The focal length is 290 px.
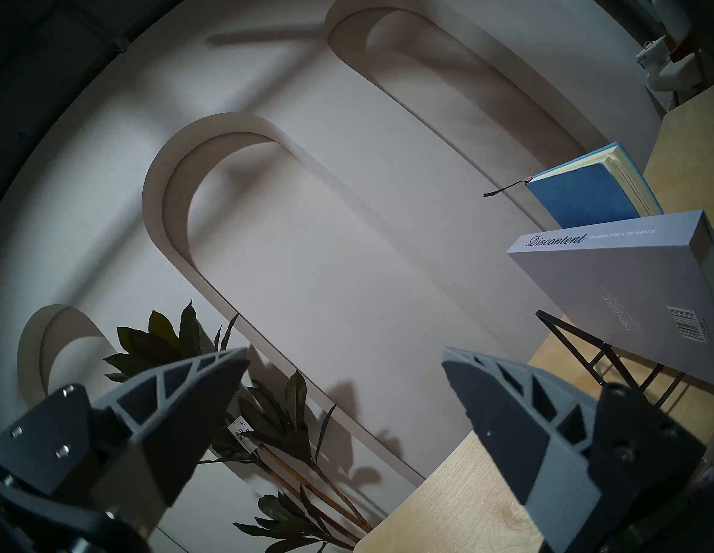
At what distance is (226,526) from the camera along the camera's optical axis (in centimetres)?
129.3

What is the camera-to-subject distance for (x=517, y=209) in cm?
135.0

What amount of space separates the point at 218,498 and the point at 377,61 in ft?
8.416

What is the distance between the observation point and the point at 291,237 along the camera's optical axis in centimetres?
146.3

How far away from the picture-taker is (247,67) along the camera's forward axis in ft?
4.377

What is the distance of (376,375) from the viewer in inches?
56.46

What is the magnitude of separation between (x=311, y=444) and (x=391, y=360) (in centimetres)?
53.3

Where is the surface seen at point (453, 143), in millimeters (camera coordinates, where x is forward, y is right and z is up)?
(1565, 543, 743)

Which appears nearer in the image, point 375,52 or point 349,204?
point 349,204

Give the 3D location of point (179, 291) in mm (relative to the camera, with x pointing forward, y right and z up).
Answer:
(1222, -787, -67)

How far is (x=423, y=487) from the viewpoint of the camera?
1.452 feet

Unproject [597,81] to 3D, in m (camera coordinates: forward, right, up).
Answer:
(1.453, 1.512, 1.211)

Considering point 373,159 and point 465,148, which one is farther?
point 465,148

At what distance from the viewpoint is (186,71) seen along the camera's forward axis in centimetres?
131.6

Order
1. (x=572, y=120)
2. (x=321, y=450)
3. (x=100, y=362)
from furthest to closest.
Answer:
(x=572, y=120) → (x=100, y=362) → (x=321, y=450)

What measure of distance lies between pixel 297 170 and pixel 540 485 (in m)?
1.594

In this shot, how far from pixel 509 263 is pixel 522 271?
0.247 feet

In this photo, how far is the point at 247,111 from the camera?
1.314m

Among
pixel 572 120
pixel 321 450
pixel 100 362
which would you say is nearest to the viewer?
pixel 321 450

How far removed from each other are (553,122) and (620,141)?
426mm

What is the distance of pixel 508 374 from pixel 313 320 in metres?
1.394

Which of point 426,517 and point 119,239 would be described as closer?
point 426,517

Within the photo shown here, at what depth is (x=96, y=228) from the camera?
1.217m
